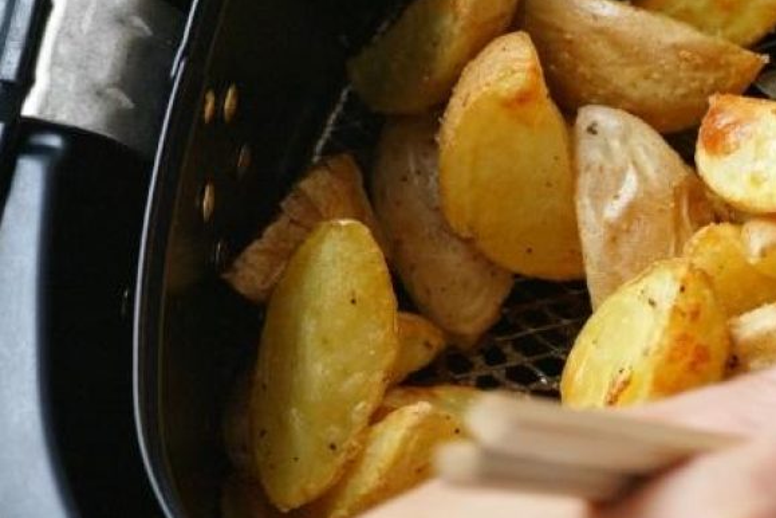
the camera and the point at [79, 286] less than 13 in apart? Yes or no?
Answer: No
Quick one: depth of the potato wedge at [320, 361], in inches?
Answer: ~22.8 in
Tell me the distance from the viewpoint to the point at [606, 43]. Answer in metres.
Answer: ~0.619 m
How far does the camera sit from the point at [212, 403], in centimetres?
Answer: ~60.7 cm
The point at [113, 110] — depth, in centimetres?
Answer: ~56.4 cm
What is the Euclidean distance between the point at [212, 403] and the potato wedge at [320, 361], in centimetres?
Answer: ~4.2 cm
